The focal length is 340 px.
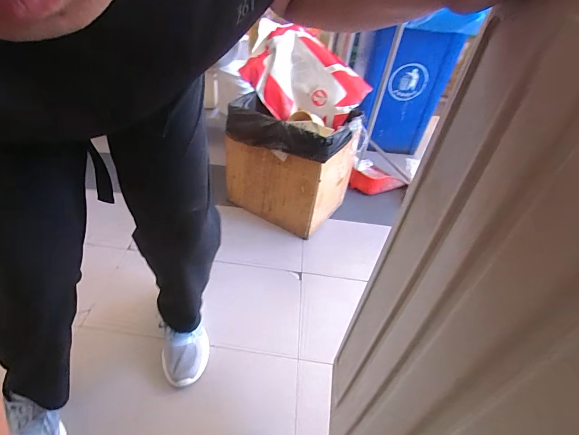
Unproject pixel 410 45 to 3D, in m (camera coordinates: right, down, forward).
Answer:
(0.525, -0.757, 1.537)

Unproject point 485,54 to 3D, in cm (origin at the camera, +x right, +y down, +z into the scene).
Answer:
(15.9, -13.4, 29.3)

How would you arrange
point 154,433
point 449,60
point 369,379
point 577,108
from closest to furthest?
1. point 577,108
2. point 369,379
3. point 154,433
4. point 449,60

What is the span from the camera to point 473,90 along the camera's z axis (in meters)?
0.302

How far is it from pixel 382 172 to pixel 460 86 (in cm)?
122.7

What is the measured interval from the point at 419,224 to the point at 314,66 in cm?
98.5

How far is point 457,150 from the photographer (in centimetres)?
30.6

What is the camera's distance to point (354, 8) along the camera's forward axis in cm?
35.7

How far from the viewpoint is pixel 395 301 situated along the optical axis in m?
0.402

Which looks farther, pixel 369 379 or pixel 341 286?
pixel 341 286

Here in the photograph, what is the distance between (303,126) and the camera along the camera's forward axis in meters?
1.084

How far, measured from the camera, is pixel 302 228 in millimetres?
1214

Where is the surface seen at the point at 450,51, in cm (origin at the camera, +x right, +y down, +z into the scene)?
(65.7, -68.5, 146.0)

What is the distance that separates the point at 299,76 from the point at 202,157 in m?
0.855

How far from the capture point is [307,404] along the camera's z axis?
2.668ft

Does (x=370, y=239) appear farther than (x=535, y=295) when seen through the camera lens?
Yes

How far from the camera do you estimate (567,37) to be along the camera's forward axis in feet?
0.631

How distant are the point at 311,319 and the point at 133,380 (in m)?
0.609

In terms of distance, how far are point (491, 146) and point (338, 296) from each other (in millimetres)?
1006

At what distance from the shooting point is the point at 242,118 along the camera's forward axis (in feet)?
3.737

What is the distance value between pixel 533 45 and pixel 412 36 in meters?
1.505

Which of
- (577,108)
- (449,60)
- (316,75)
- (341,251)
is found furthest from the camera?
(449,60)

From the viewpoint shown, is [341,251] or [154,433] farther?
[341,251]
